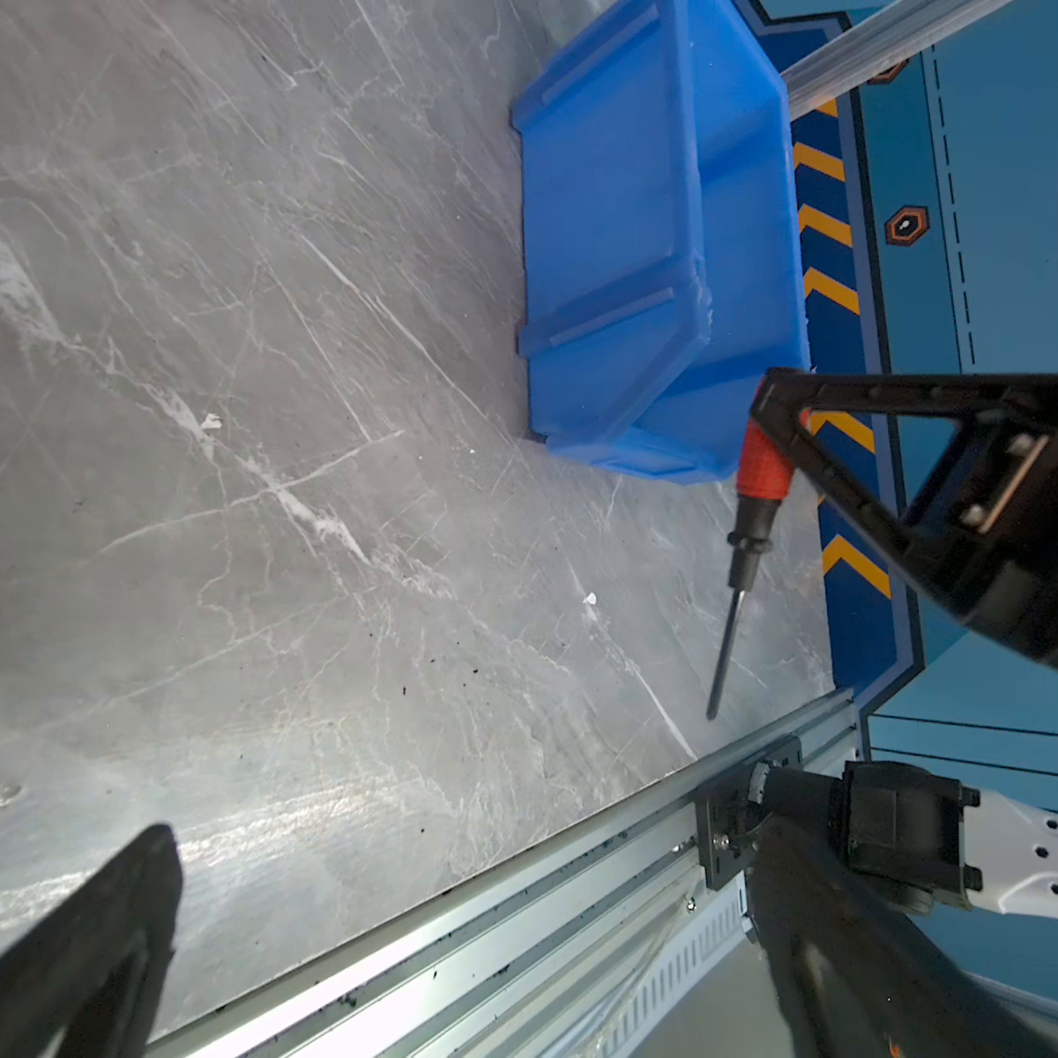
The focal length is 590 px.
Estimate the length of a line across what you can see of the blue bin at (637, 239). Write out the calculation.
Real size ≈ 17.8 cm
Edges: (523, 245), (798, 238)
Size in pixels = √((798 − 523)² + (245 − 238)²) = 275 px
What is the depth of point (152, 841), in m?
0.086
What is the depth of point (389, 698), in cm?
27.0
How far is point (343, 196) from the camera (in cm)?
27.6
